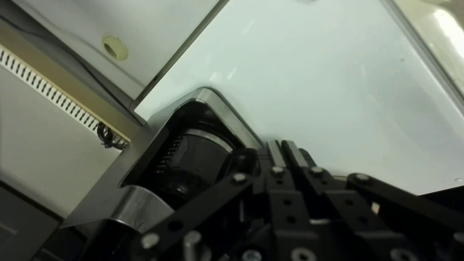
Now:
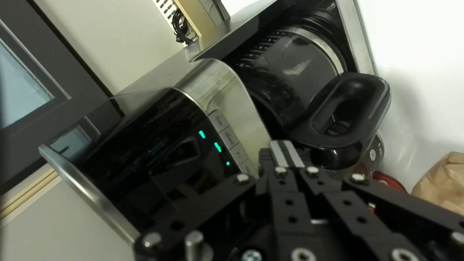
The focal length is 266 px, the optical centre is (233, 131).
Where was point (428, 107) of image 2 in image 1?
hidden
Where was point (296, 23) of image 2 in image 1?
[191, 126]
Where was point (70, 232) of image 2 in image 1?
out of view
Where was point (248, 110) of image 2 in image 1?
[166, 211]
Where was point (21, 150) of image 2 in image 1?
out of view
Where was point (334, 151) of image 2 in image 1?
hidden
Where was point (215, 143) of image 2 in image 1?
hidden
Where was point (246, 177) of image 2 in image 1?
on the gripper
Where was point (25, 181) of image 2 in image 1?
out of view
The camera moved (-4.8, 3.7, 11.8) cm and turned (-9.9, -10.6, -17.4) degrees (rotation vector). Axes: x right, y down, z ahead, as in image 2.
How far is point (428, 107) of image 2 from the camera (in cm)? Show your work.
Same point in image 1: hidden, so can't triangulate
Estimated depth ≈ 34.5 cm
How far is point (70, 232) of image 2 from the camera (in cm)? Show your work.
Same point in image 1: out of view, so can't triangulate
Estimated depth ≈ 42.9 cm
